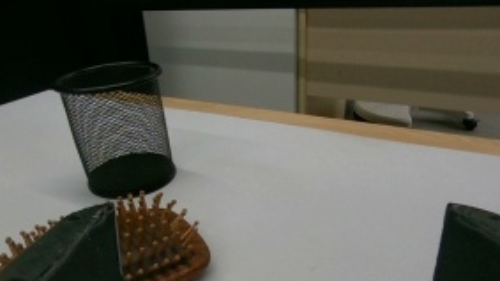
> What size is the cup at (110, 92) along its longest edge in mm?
Around 123 mm.
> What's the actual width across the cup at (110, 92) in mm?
Around 76 mm.
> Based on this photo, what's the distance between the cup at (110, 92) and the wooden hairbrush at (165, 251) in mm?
Around 142 mm.
